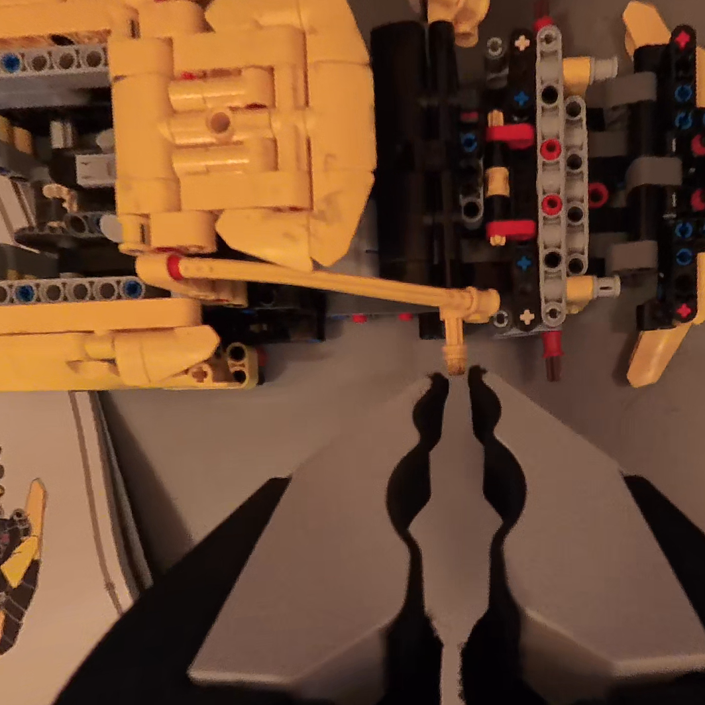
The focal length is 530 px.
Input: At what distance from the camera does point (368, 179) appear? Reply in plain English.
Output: Point (368, 179) appears at a camera distance of 132 mm.
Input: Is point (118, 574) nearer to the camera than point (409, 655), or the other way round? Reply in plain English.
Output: Depth-wise, of point (409, 655) and point (118, 574), the nearer is point (409, 655).
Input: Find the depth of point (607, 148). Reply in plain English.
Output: In this image, the depth of point (607, 148) is roughly 168 mm.
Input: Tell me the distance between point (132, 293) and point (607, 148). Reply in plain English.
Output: The distance separating point (132, 293) and point (607, 148) is roughly 150 mm.
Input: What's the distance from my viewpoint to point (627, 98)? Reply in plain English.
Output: From where the picture was taken, point (627, 98) is about 154 mm away.
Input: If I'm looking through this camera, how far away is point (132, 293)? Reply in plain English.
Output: The scene depth at point (132, 293) is 172 mm.
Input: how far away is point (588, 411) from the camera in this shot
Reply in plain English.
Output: The camera is separated from point (588, 411) by 172 mm.
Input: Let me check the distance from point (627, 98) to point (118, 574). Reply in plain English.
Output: The distance of point (627, 98) from point (118, 574) is about 219 mm.
